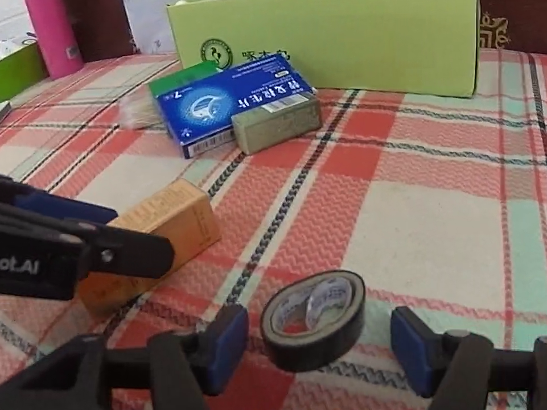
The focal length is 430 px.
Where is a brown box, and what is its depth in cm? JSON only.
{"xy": [178, 213], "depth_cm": 19.3}
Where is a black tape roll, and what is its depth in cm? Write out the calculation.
Position in the image: (323, 339)
Edge pixels: (263, 341), (363, 305)
Size in the image = √((363 - 263)² + (341 - 305)²) = 106 px
Real size ≈ 3.7 cm
Depth = focal length × real size / size in the image = 430 × 3.7 / 106 = 15.0 cm
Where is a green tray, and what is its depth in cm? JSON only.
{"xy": [1, 82], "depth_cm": 51.2}
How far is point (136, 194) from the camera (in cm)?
26.5
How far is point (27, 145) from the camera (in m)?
0.364
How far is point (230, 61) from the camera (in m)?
0.367
